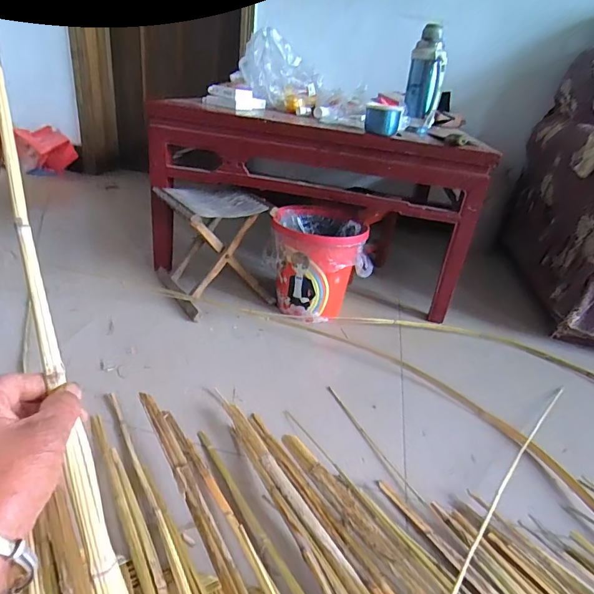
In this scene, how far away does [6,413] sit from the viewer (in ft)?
0.852

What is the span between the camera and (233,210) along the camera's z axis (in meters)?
1.196

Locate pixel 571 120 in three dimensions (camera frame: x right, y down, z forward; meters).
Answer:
(1.044, -0.672, 1.618)

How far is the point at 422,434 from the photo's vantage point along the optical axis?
87.5 centimetres

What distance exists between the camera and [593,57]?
5.250 ft

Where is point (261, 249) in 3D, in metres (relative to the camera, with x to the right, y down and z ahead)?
(-0.110, -0.149, 1.332)

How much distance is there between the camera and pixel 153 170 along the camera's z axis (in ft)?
4.410

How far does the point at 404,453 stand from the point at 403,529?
0.532 ft

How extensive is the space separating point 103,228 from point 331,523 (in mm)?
1617

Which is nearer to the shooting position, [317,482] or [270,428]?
[317,482]

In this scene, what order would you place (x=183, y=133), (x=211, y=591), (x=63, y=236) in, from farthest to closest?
(x=63, y=236), (x=183, y=133), (x=211, y=591)

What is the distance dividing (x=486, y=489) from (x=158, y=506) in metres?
0.567

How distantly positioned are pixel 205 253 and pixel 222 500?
0.917m

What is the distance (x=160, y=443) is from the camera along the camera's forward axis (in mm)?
747

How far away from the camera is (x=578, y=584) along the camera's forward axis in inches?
25.29

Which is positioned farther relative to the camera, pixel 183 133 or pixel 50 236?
pixel 50 236

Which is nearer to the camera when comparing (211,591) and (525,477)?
(211,591)

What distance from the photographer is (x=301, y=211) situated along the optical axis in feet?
4.499

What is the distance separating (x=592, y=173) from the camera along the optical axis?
1.288m

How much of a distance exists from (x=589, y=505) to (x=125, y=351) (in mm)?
998

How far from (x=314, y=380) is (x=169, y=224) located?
30.75 inches

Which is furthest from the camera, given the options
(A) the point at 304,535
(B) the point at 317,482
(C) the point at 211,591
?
(B) the point at 317,482

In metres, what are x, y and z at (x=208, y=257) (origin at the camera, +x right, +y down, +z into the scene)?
(-0.298, -0.134, 1.439)
